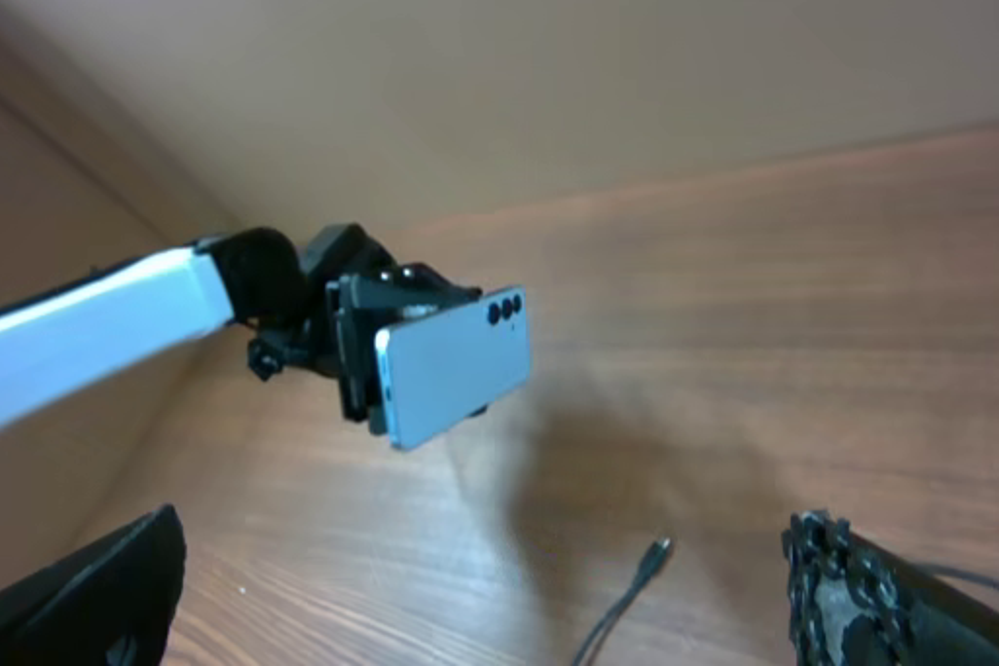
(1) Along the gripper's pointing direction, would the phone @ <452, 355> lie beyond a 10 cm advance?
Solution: Yes.
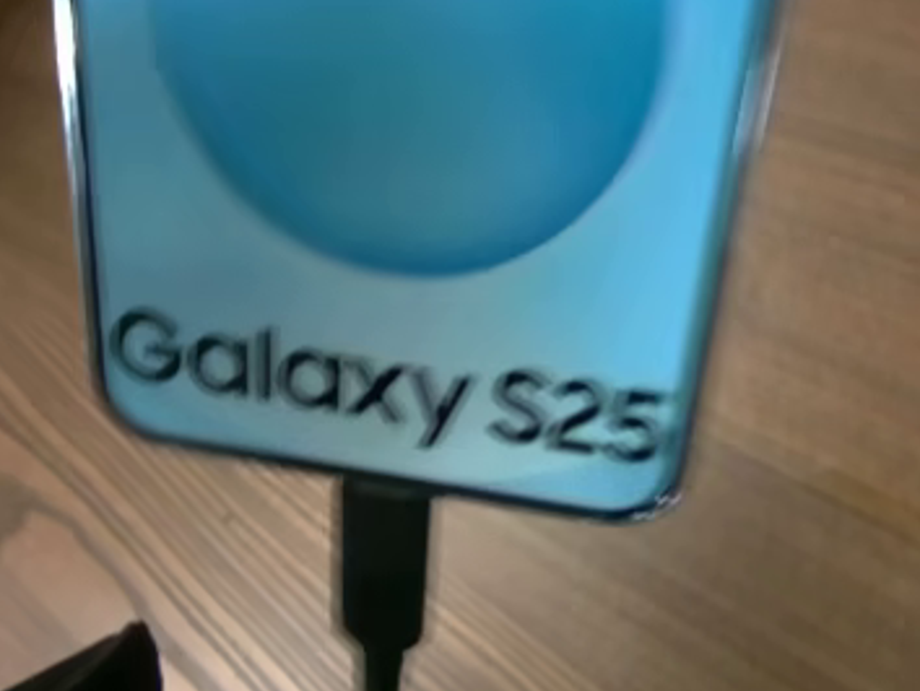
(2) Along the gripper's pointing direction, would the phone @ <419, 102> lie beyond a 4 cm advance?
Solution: No.
